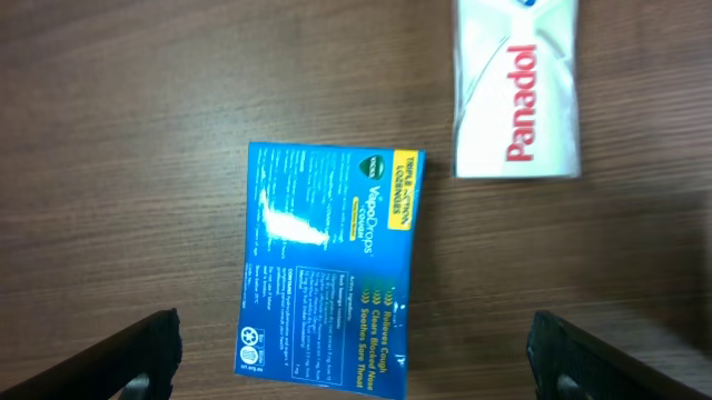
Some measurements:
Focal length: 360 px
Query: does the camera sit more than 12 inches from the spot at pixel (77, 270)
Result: No
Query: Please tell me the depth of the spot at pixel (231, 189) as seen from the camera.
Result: 7.8 inches
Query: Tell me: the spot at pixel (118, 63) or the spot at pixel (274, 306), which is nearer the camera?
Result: The spot at pixel (274, 306)
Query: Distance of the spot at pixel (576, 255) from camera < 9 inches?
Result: Yes
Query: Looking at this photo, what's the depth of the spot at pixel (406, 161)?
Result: 6.0 inches
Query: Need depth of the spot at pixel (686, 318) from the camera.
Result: 6.5 inches
